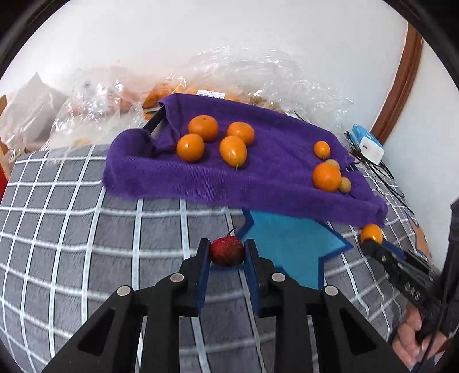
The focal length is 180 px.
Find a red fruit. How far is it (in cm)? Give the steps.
Position in the image: (227, 250)
Opposite edges: (218, 238), (235, 266)
Span in the image = √((235 − 218)² + (266 − 238)²) = 33 px
Actual span ≈ 2.1 cm
Depth = focal length × actual span ÷ span in the image = 180 × 2.1 ÷ 33 = 11.5 cm
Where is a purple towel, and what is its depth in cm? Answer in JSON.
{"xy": [273, 182], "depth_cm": 15.6}
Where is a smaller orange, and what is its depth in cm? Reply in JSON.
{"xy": [190, 147], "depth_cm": 18.1}
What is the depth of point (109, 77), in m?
0.20
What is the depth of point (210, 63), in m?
0.29
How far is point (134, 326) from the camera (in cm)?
5.1
